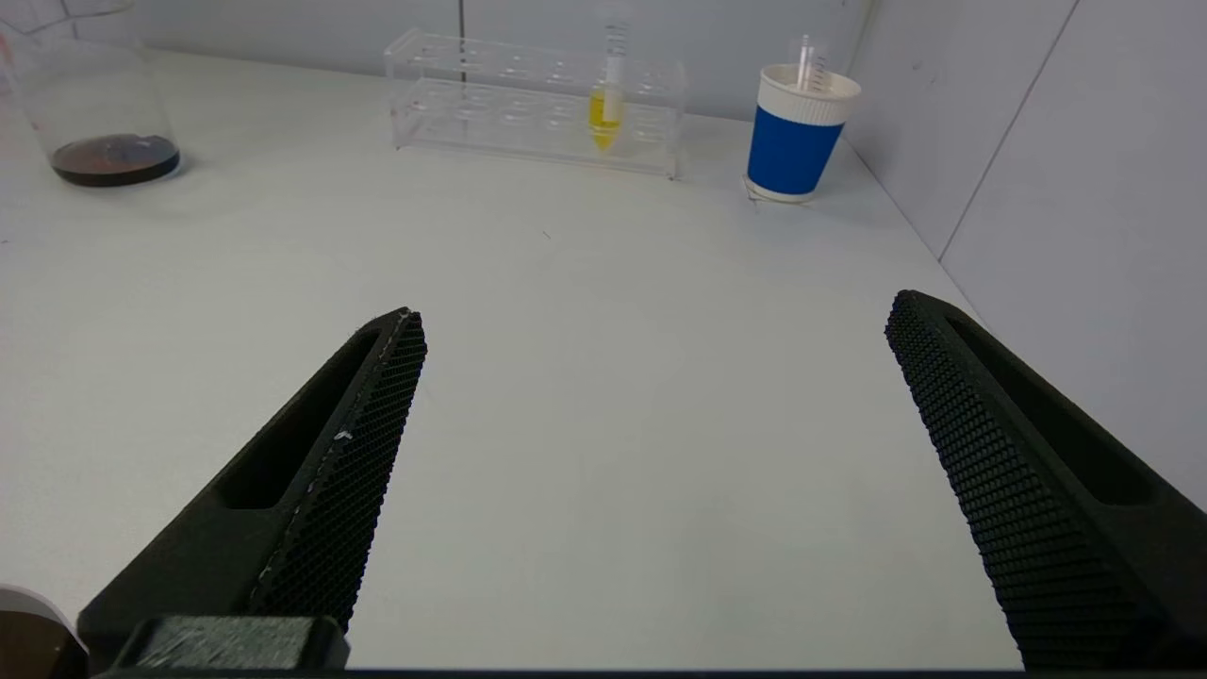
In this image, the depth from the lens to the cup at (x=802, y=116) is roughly 18.0 inches.
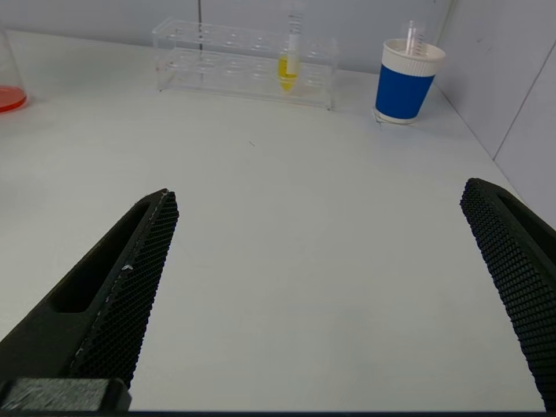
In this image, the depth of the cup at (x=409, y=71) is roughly 18.0 inches.
